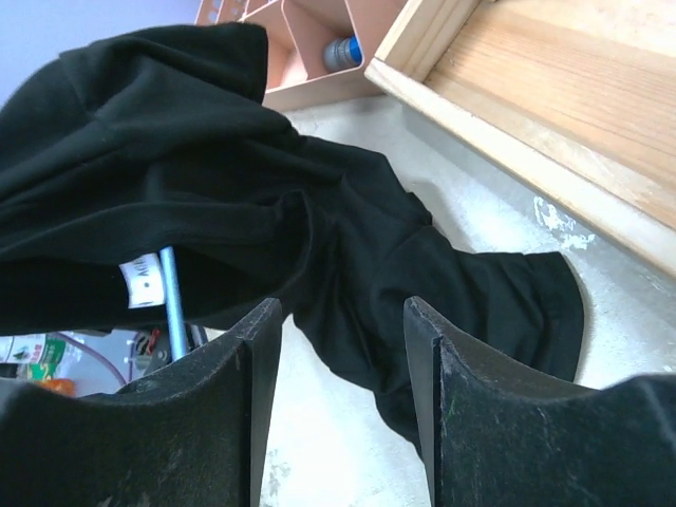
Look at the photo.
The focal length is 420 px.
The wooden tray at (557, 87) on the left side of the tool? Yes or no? no
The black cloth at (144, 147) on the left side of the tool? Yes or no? yes
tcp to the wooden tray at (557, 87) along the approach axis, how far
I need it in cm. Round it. 17 cm
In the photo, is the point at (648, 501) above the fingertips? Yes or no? no
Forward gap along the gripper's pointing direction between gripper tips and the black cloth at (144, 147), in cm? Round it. 9 cm
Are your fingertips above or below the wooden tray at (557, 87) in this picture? below
